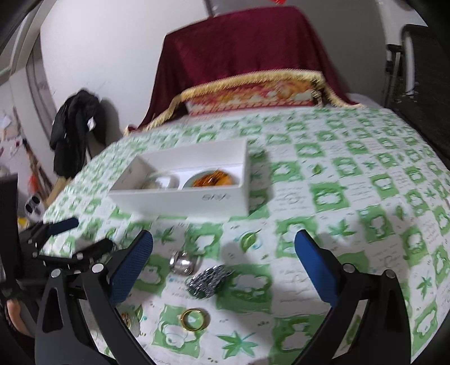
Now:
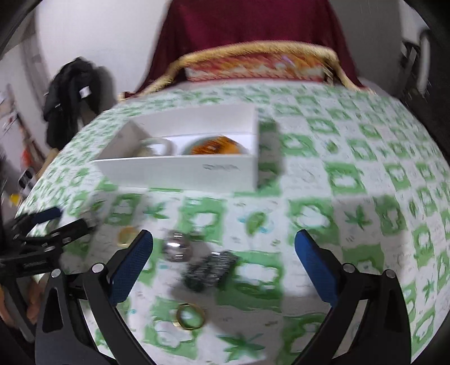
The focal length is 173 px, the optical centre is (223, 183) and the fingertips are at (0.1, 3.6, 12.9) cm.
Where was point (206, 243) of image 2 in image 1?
[206, 260]
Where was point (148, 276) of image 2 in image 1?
[158, 288]
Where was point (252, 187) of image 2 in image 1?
[245, 212]
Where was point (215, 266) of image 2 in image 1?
[214, 277]
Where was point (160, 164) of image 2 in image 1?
[166, 196]
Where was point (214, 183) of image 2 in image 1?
[212, 211]
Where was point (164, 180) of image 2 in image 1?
[171, 209]
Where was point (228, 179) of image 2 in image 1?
[224, 206]
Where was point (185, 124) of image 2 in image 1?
[186, 160]
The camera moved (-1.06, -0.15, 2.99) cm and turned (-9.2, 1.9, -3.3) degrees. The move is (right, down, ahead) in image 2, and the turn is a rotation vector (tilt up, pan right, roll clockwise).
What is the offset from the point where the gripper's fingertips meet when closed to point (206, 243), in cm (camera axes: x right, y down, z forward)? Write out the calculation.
Same point in image 1: (206, 260)
Lens distortion: too large to triangulate
Depth by eye ≈ 13.0 cm
Right of the camera ≈ -1.3 cm
Down from the camera ≈ 4.8 cm
From the fingertips = (right, down, depth) − fingertips = (-1.3, 4.8, 13.0) − (0.1, 3.6, 12.9) = (-1.4, 1.2, 0.1) cm
If I closed now, would that point be between the fingertips? maybe
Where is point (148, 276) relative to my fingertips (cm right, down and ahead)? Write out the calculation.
Same point in image 1: (158, 288)
Lens distortion: too large to triangulate
Depth by eye ≈ 11.5 cm
Right of the camera ≈ -6.0 cm
Down from the camera ≈ 7.5 cm
From the fingertips = (right, down, depth) − fingertips = (-6.0, 7.5, 11.5) − (0.1, 3.6, 12.9) = (-6.1, 3.9, -1.4) cm
If I closed now, would that point be between the fingertips? no
